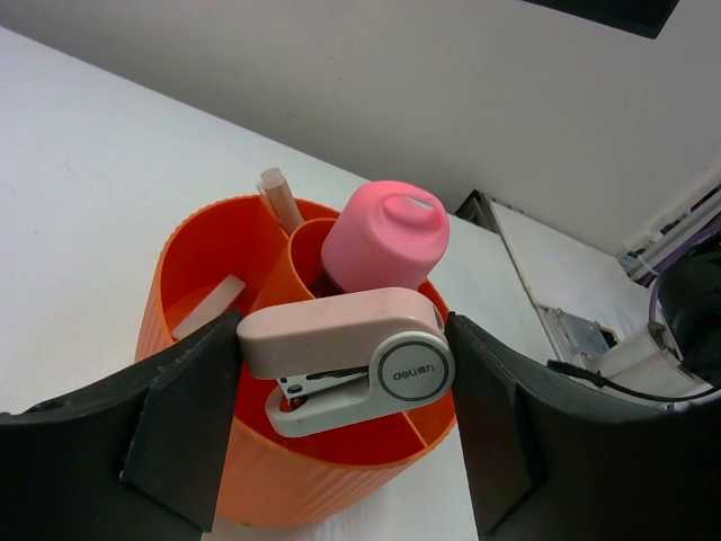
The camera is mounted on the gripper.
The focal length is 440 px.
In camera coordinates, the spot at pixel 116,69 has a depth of 18.4 in.
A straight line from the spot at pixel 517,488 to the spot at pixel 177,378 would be 2.9 in long.
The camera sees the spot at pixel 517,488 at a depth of 3.3 in.
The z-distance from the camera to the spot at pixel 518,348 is 16.7 in.
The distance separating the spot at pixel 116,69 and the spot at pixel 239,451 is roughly 18.9 in.
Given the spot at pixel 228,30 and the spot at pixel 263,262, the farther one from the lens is the spot at pixel 228,30.
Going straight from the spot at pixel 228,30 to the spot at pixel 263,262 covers 13.2 in.
